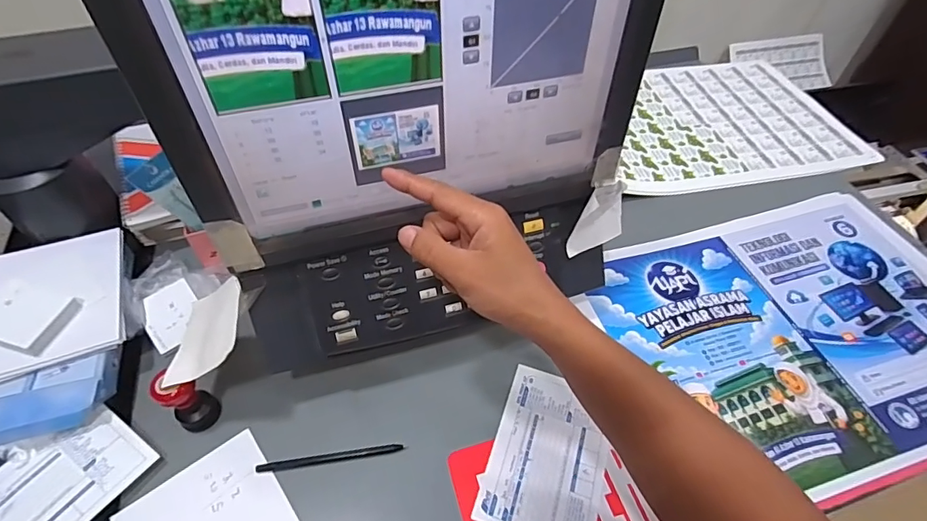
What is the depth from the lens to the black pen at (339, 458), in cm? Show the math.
Opposite edges: (255, 470), (405, 447)
Actual size parallel to the image plane ≈ 14.5 cm
Size in pixels = sqrt((405 - 255)^2 + (470 - 447)^2) = 152 px
Focal length ≈ 480 px
Depth = focal length * actual size / size in pixels = 480 * 14.5 / 152 = 45.8 cm
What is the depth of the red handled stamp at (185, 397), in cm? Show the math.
Opposite edges: (157, 373), (213, 425)
Actual size parallel to the image plane ≈ 7.3 cm
Size in pixels = sqrt((213 - 157)^2 + (425 - 373)^2) = 76 px
Depth = focal length * actual size / size in pixels = 480 * 7.3 / 76 = 46.1 cm
